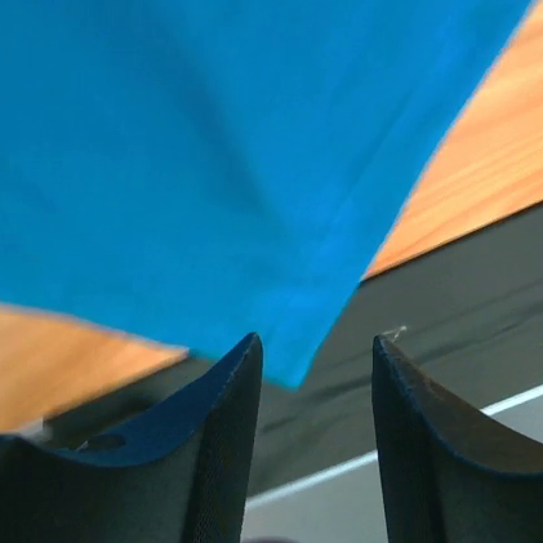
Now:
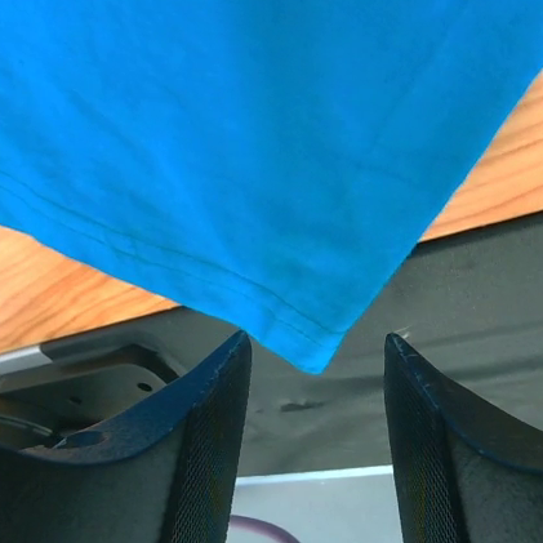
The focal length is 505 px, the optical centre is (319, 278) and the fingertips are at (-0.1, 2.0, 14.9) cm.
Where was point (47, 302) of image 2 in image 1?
[58, 374]
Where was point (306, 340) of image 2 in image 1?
[288, 361]
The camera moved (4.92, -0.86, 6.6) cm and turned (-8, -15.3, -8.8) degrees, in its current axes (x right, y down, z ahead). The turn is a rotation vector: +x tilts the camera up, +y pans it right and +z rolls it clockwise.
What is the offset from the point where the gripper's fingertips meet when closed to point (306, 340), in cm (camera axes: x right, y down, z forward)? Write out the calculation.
Same point in image 1: (288, 361)
Lens distortion: small
Without the rotation = (288, 361) rotated by (8, 15.3, 8.8) degrees = (417, 295)
Shift in x = 417 - 306 = 111 px
Pixels from centre = 417 - 319 = 98 px
Depth = (focal length × move right - pixels from centre × move ahead) / shift = (505 × 4.92 - 98 × 6.6) / 111 = (2484.6 - 646.8) / 111 = 1837.8 / 111 = 16.6 cm
Right of the camera = (x - centre x) × depth / focal length = (306 - 319) × 16.6 / 505 = -0.4 cm
Down from the camera = (y - centre y) × depth / focal length = (340 - 278) × 16.6 / 505 = 2.0 cm
Offset = (right, down, depth) - fingertips = (-0.4, 2.0, 16.6) - (-0.1, 2.0, 14.9) = (-0.3, 0.0, 1.7) cm
Between the fingers? maybe
